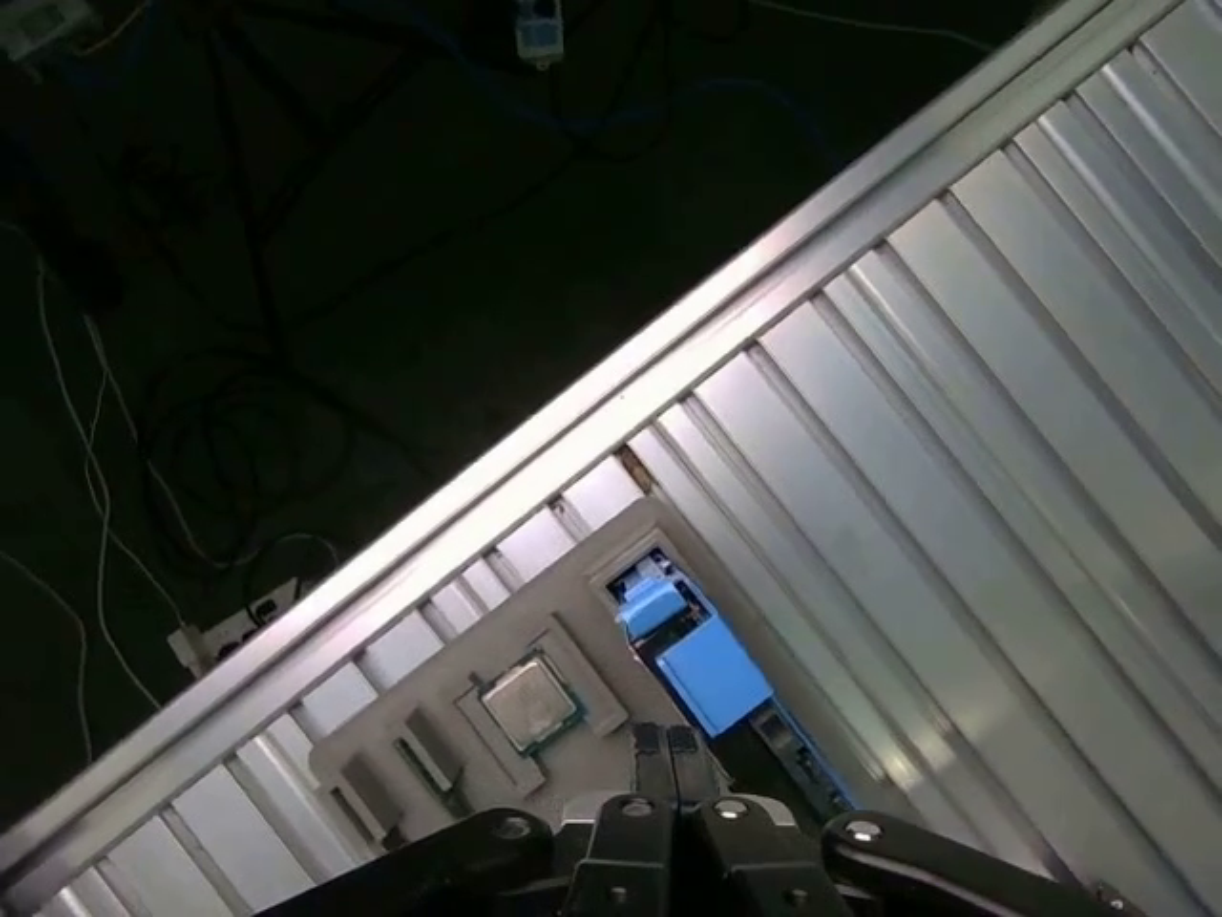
Could a parallel gripper set to 1.5cm close around the processor chip at (527, 702)? Answer yes or no. No
Estimate the distance from the camera to the processor chip at (527, 702). [centimetres] 34.0cm
